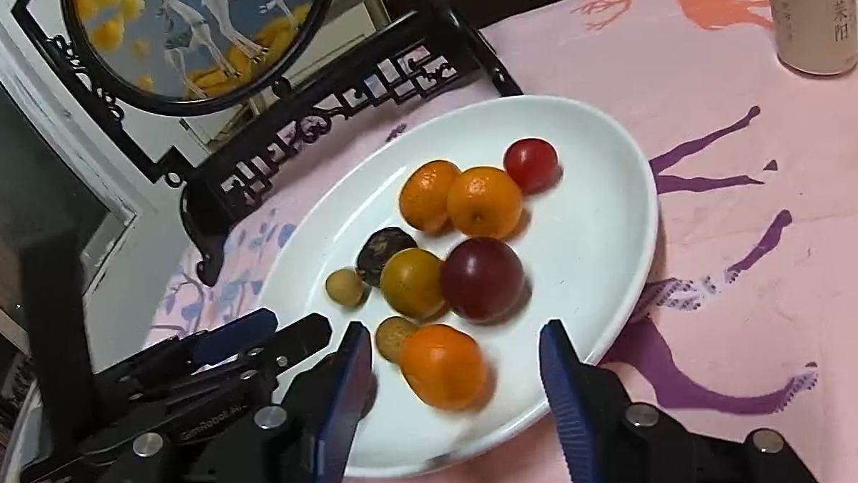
Q1. Tell me how wide the orange near [442, 362] is.
[A] 4.0 cm [B] 6.7 cm
A1. [A]

Q2. Order the white plate and the orange near [442, 362] by distance to the camera: which is closest?
[A] the white plate [B] the orange
A2. [B]

